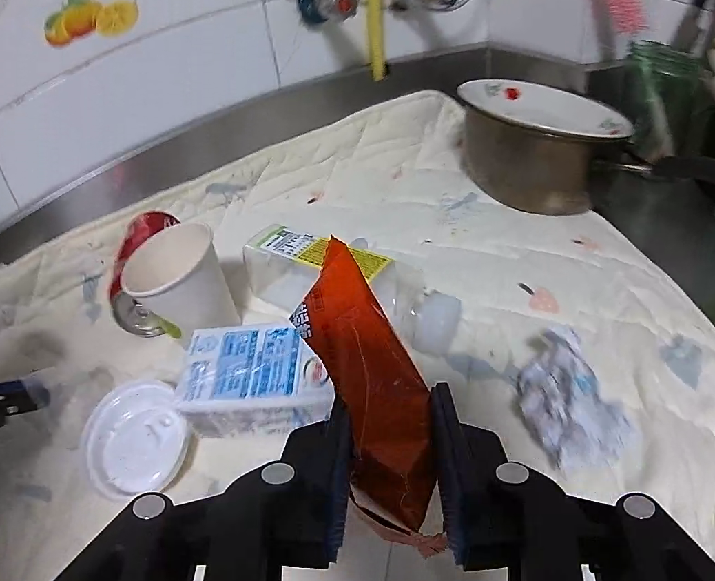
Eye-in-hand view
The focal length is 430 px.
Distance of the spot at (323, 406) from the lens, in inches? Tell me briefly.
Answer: Around 8.9 inches.
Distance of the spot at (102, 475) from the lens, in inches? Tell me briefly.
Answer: Around 9.5 inches.
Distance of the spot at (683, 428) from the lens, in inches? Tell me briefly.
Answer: Around 7.9 inches.
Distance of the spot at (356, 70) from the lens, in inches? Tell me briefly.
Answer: Around 18.0 inches.
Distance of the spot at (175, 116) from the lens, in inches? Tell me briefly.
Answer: Around 15.6 inches.
